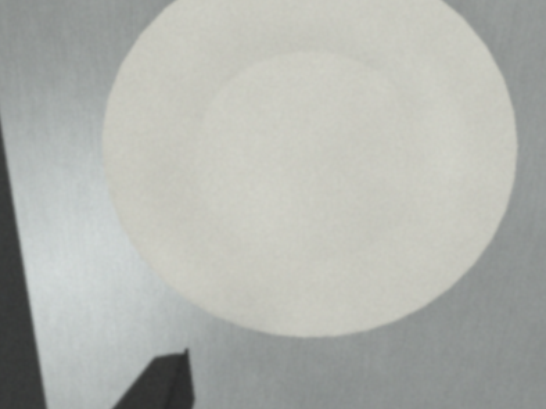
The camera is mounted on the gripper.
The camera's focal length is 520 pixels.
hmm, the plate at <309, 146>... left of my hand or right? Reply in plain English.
In the photo, the plate at <309, 146> is found to the left of the gripper.

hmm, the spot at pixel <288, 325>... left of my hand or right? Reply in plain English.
In the photo, the spot at pixel <288, 325> is found to the left of the gripper.

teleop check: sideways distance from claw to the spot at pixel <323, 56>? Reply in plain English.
The horizontal offset in the image from the tool tip to the spot at pixel <323, 56> is 0.3 inches to the left.

